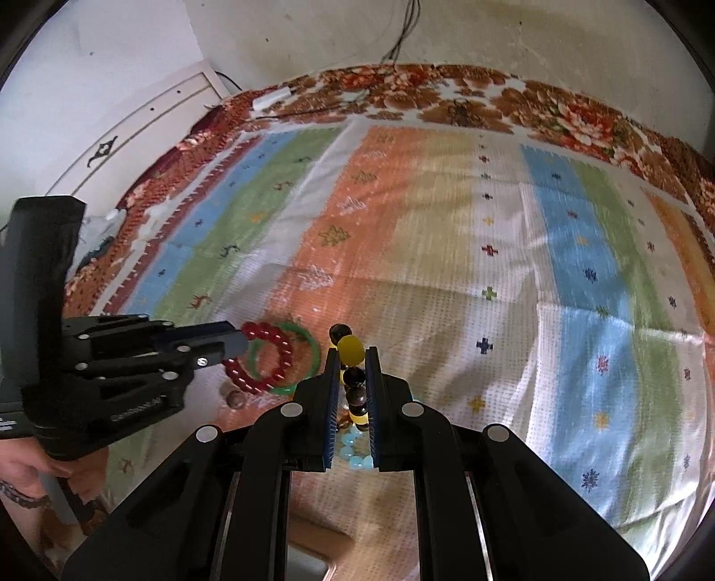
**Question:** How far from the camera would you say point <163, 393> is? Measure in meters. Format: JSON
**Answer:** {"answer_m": 0.089}

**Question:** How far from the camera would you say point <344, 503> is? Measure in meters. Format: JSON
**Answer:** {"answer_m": 0.171}

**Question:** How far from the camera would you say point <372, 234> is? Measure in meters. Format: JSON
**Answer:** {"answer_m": 0.334}

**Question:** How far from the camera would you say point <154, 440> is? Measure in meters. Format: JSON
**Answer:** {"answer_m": 0.207}

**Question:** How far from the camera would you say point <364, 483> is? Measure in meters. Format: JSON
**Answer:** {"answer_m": 0.181}

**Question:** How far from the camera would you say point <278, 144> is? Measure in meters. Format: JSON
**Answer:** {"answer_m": 0.548}

